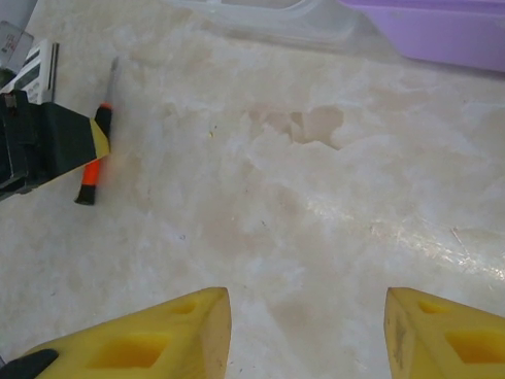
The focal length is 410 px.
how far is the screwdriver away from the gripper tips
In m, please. approximately 0.344 m
